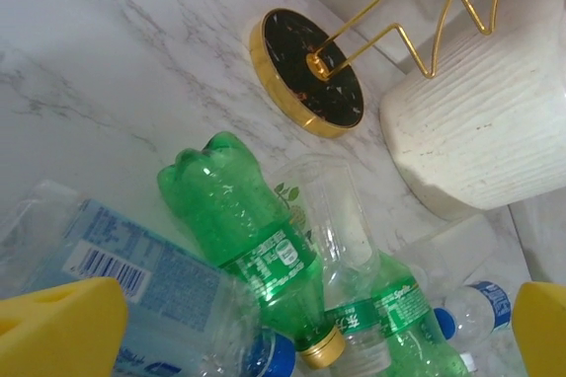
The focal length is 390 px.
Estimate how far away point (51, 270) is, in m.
0.146
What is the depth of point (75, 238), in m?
0.155
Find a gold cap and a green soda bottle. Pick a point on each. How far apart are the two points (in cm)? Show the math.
Gold cap: pixel (319, 356), depth ≈ 24.1 cm
Green soda bottle: pixel (213, 188), depth ≈ 23.1 cm
Gap in the image plane ≈ 12.3 cm
Depth gap = 24.1 - 23.1 = 1.0 cm
Straight-line distance = sqrt(gap in the image plane^2 + depth gap^2) = sqrt(12.3^2 + 1.0^2) = 12.3 cm
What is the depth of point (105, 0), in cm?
28.7
